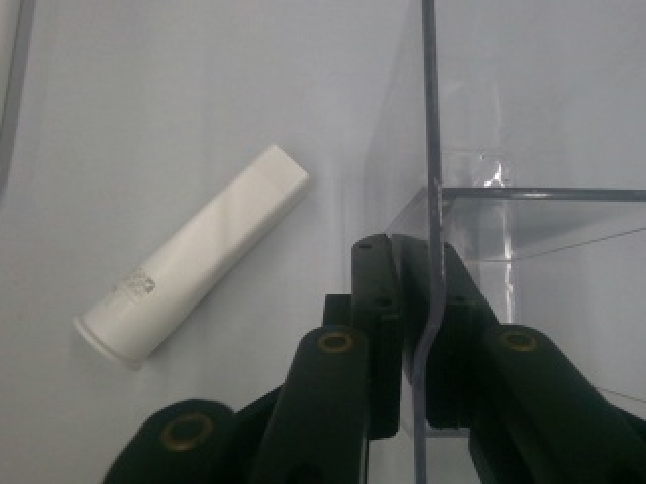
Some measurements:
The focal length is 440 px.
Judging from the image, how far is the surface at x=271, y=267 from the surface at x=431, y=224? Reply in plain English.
Around 10.9 cm, point to point.
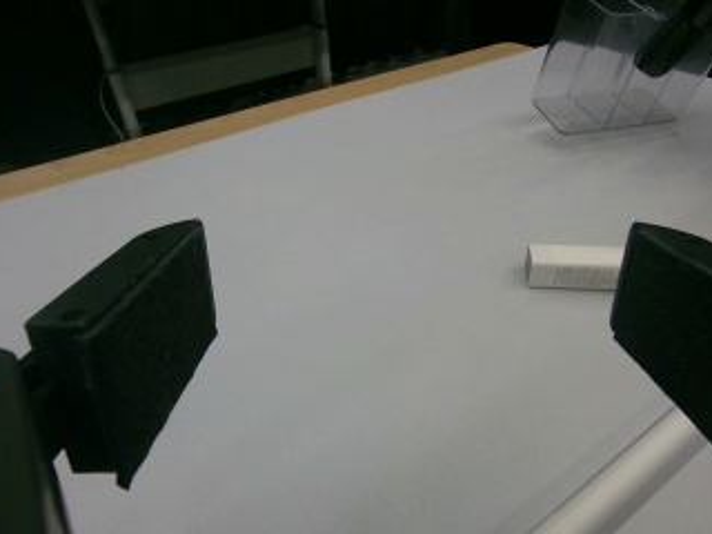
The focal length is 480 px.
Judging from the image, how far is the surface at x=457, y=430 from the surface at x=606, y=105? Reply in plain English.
Around 34.4 cm, point to point.
